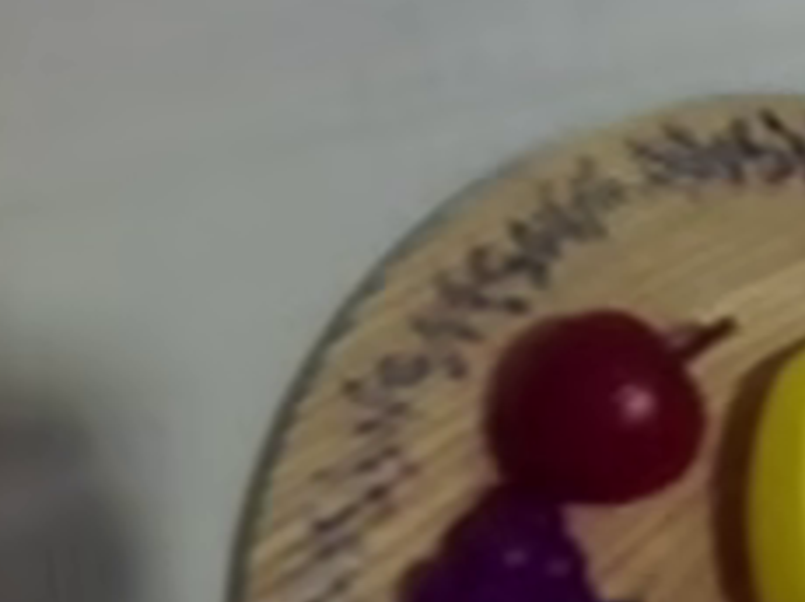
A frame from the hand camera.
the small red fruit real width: 56 millimetres
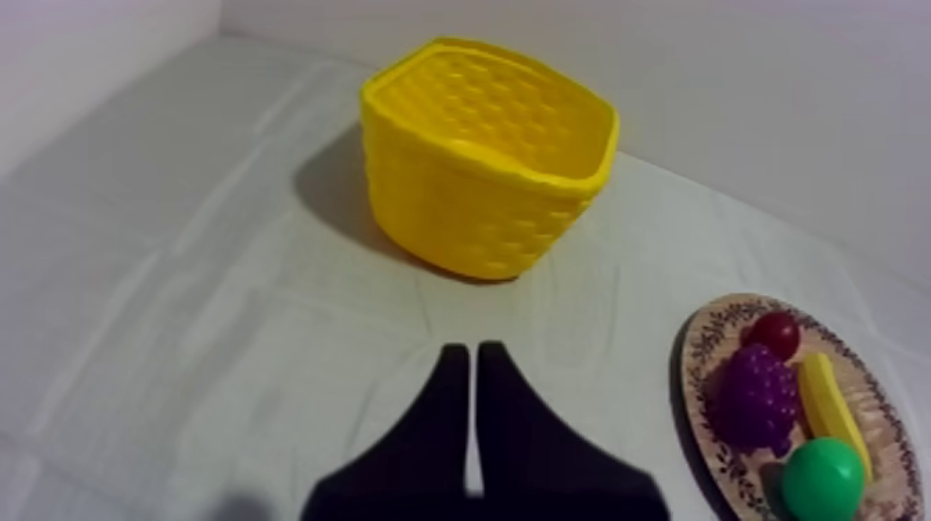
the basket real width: 178 millimetres
